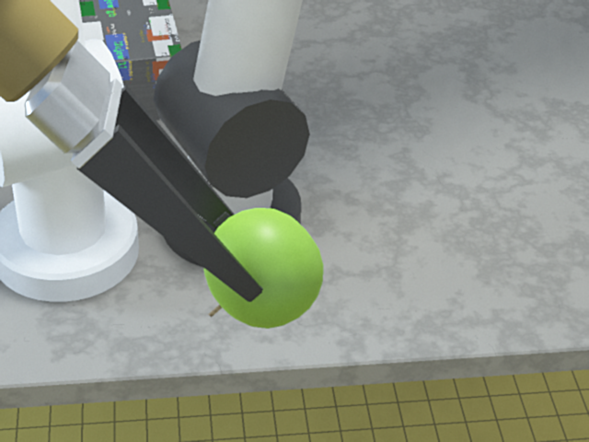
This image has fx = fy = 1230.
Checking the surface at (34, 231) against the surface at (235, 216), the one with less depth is the surface at (235, 216).
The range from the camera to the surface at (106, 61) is 103.2 centimetres.
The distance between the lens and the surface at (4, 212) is 115.4 centimetres.
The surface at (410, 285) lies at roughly 114.4 centimetres from the camera.
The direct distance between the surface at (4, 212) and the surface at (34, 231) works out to 7.1 centimetres.
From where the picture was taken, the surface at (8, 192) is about 123.1 centimetres away.
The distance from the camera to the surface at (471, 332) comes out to 110.0 centimetres.
